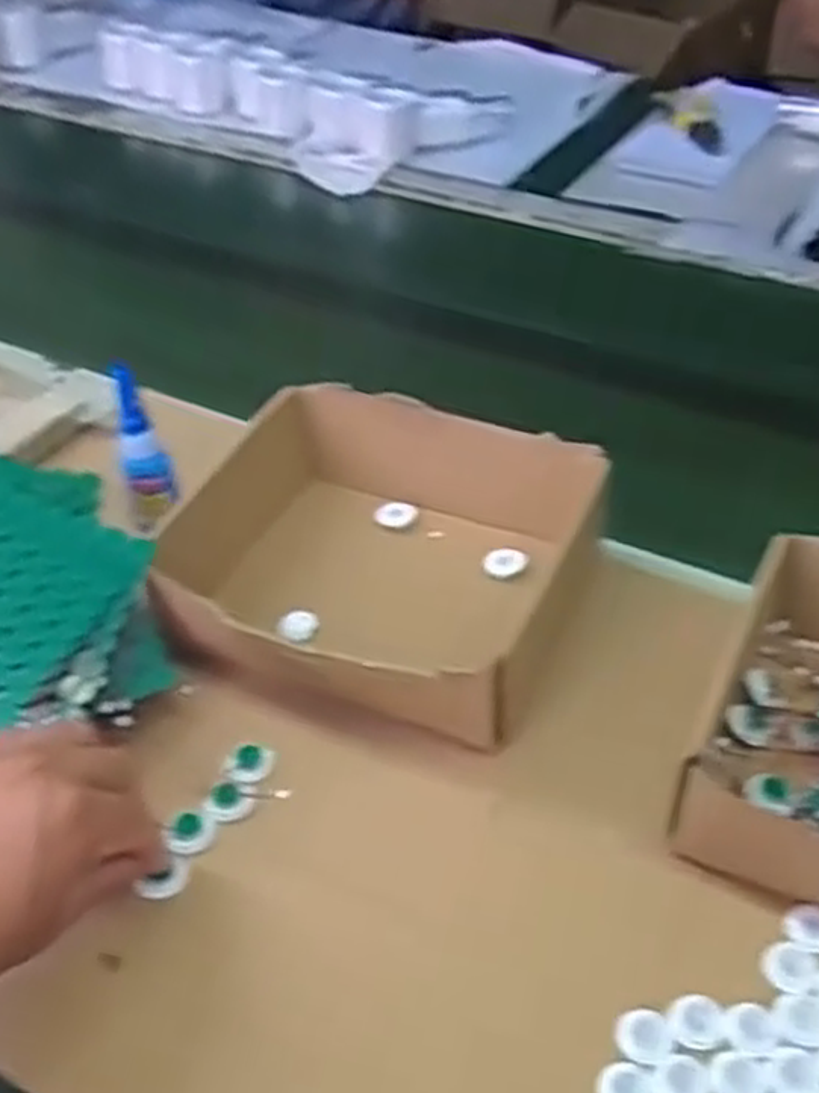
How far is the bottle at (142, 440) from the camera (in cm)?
64.2
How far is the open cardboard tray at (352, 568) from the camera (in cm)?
61.2
